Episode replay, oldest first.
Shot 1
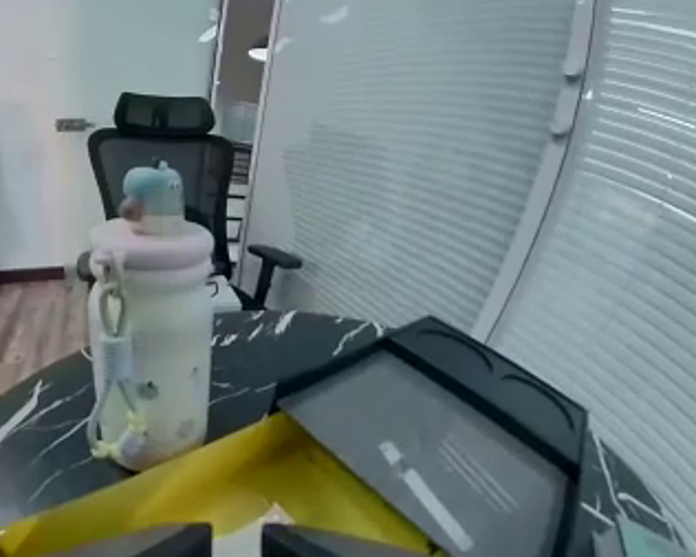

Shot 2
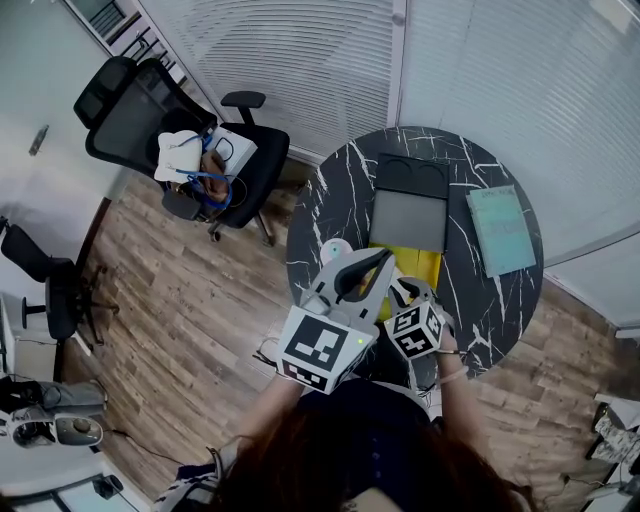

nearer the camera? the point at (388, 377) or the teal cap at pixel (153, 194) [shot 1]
the teal cap at pixel (153, 194)
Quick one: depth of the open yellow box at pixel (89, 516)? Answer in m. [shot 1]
0.105 meters
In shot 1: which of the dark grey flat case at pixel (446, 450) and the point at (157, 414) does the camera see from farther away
the dark grey flat case at pixel (446, 450)
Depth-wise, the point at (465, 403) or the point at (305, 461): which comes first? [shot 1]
the point at (305, 461)
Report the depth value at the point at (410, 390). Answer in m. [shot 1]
0.281 meters
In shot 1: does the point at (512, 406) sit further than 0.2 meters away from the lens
yes
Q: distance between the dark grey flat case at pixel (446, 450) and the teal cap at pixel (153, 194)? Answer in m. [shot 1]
0.248 meters
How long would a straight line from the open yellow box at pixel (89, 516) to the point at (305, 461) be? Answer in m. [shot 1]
0.165 meters
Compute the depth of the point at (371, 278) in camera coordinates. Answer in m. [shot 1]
0.869 meters
